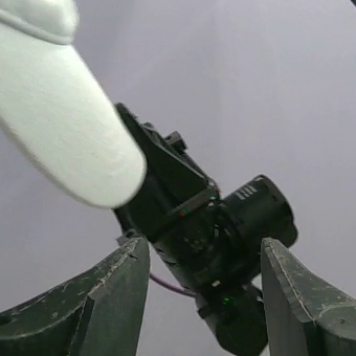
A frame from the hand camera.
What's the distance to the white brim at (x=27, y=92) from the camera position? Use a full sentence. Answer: The range from the camera to the white brim at (x=27, y=92) is 14.6 centimetres.
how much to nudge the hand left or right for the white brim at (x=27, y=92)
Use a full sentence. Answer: To be in line with the white brim at (x=27, y=92), the fingertips should slide 6.3 centimetres left.
